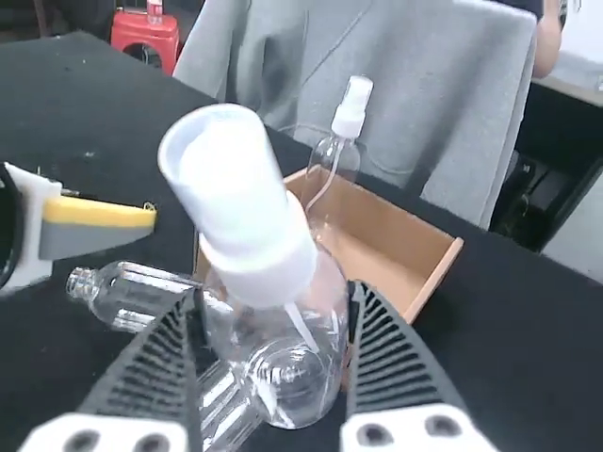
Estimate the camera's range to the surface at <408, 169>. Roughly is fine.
0.67m

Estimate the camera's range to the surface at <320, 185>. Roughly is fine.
0.38m

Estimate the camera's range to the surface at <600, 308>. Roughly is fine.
0.40m

